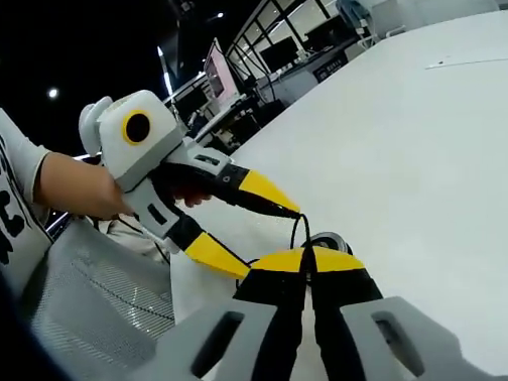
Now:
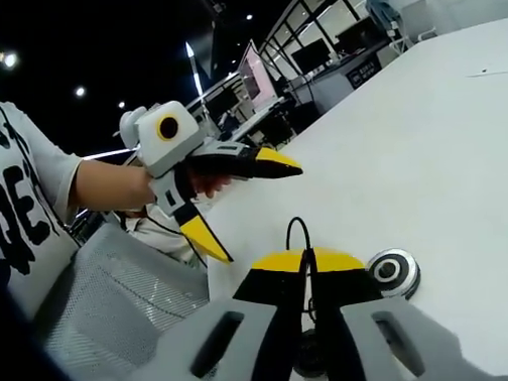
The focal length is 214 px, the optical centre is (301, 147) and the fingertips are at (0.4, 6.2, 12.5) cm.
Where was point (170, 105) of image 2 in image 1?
[140, 96]
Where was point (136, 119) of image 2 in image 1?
[98, 115]
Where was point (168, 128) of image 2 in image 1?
[137, 130]
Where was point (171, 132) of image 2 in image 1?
[141, 134]
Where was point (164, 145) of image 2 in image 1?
[134, 150]
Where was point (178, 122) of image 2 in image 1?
[150, 120]
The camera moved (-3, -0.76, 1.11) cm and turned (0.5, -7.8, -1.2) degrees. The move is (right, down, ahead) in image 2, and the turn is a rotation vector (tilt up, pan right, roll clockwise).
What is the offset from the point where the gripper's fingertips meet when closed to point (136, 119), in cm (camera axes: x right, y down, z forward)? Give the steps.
In image 1: (98, 115)
Lens distortion: too large to triangulate
Depth by eye ≈ 18.8 cm
Right of the camera ≈ -18.8 cm
Down from the camera ≈ -3.2 cm
From the fingertips = (right, down, depth) - fingertips = (-18.8, -3.2, 18.8) - (0.4, 6.2, 12.5) = (-19.2, -9.4, 6.3) cm
Between the fingers? no
